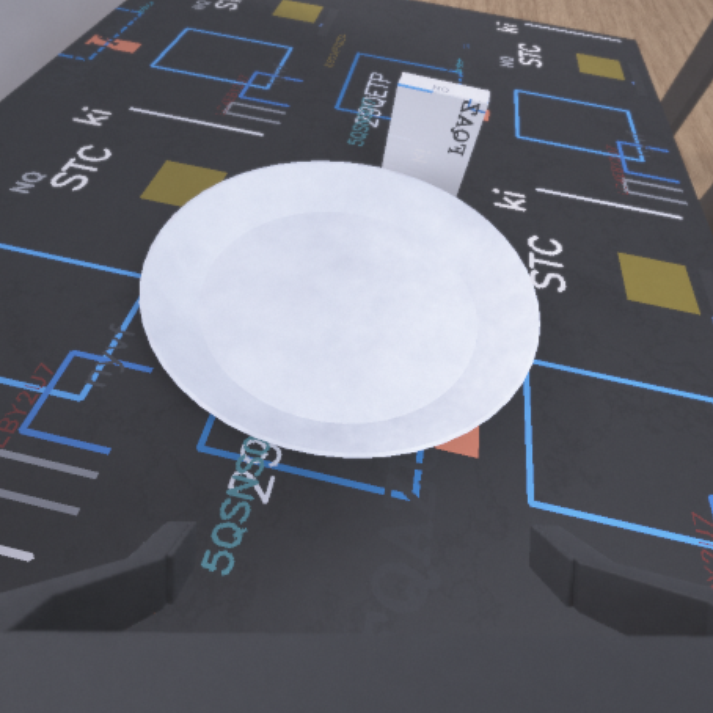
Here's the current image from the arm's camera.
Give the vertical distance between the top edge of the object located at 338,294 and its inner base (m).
approx. 0.025 metres

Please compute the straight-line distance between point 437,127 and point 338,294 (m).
approx. 0.151 metres

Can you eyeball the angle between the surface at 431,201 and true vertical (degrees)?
approx. 50 deg

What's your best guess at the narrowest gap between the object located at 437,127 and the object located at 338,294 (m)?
approx. 0.004 metres

